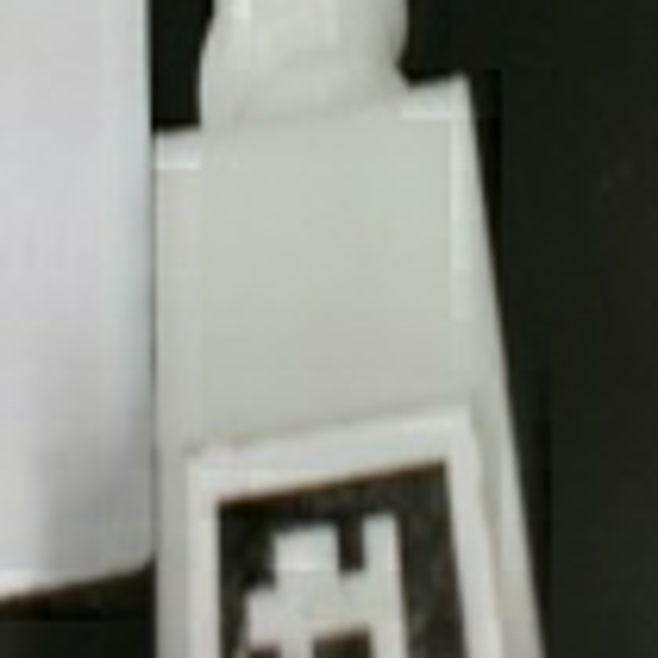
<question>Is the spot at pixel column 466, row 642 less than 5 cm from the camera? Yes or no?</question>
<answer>No</answer>
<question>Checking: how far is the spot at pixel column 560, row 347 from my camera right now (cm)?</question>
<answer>Its depth is about 12.0 cm.</answer>
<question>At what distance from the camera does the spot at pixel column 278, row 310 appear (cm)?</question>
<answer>8.9 cm or so.</answer>
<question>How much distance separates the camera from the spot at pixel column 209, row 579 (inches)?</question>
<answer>Close to 3.2 in.</answer>
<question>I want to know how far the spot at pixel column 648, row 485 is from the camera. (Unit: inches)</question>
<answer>4.5 in or so.</answer>
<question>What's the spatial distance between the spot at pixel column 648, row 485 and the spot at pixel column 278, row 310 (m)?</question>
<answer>That's roughly 0.050 m.</answer>
